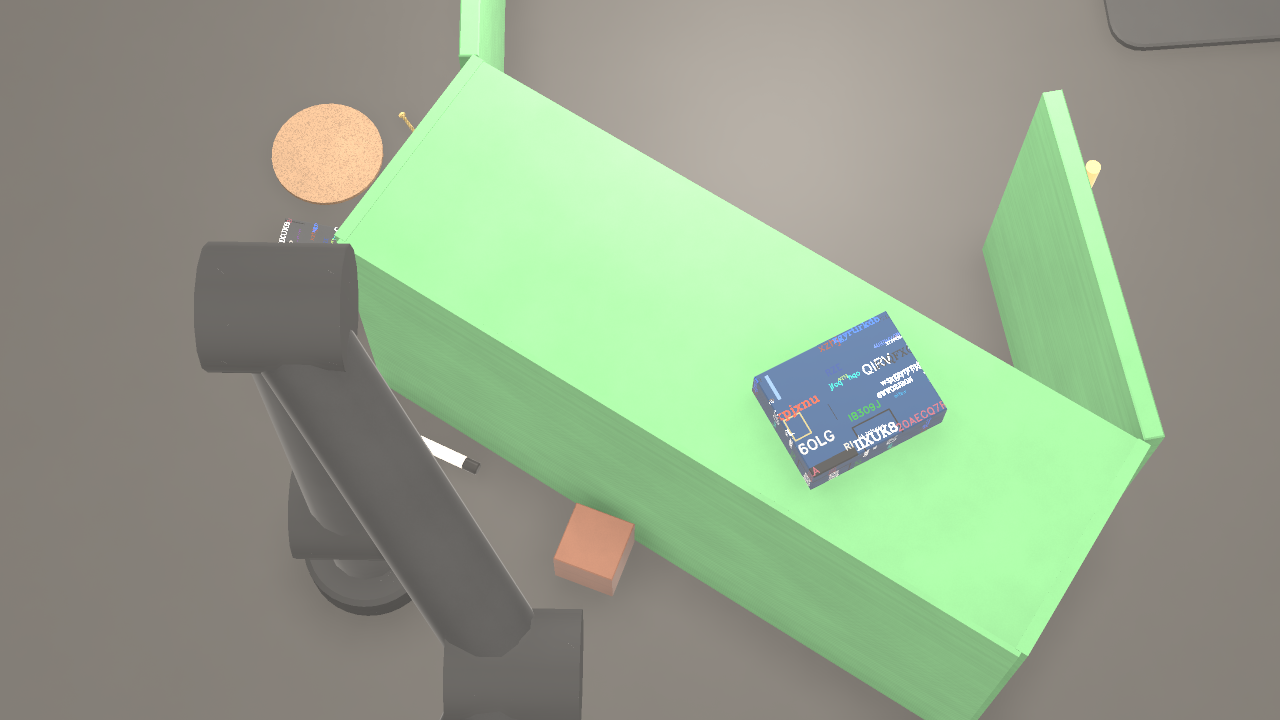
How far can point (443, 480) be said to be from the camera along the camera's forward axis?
3.852ft

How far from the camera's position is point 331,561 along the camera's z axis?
4.996 ft

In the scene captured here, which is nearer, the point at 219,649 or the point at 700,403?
the point at 700,403

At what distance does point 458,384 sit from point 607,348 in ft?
0.609

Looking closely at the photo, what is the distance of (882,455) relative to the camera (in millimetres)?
1313

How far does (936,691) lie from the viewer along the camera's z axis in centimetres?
143.5

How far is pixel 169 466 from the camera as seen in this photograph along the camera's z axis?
5.204 feet

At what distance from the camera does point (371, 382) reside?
3.756 ft

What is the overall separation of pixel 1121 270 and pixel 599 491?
0.472 metres

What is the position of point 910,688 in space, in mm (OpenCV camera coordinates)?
(194, 235, 1468)

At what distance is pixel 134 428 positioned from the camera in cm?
159.7

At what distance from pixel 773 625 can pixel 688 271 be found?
32.3 cm

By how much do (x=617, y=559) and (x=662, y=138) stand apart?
1.238ft

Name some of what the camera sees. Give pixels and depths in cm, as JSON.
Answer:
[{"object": "box", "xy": [848, 399], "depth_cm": 129.9}]

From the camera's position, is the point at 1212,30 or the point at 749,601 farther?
the point at 1212,30

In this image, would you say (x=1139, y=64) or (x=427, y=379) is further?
(x=1139, y=64)

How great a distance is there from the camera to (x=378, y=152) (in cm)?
168.1

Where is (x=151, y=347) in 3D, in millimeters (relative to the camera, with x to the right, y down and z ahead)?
(-387, -10, 1622)
